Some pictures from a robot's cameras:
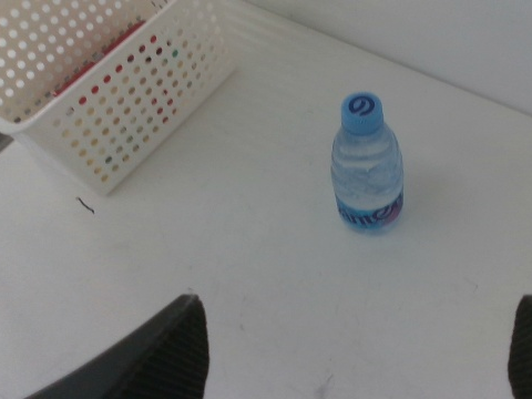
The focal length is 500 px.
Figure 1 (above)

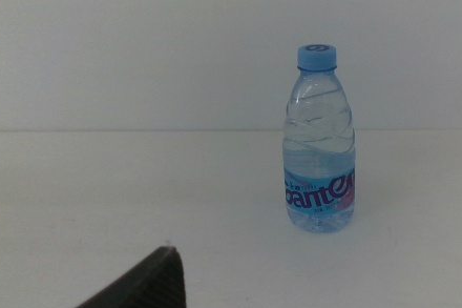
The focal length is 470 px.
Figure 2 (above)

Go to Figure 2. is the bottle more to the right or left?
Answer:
Right
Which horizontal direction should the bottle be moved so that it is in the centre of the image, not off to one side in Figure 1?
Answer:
Left
